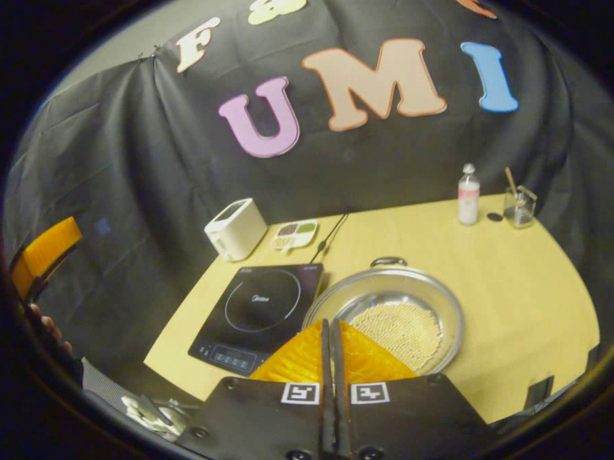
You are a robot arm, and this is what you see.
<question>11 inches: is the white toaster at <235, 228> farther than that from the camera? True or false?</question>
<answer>true</answer>
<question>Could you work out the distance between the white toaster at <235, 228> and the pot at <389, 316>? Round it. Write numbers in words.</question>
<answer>twenty-two inches</answer>
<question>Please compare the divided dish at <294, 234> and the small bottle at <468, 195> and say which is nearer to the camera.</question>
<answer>the small bottle</answer>
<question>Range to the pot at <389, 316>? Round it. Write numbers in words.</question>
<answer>fifteen inches</answer>
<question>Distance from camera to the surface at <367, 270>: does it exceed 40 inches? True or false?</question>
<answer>false</answer>
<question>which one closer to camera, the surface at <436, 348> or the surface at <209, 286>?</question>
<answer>the surface at <436, 348></answer>
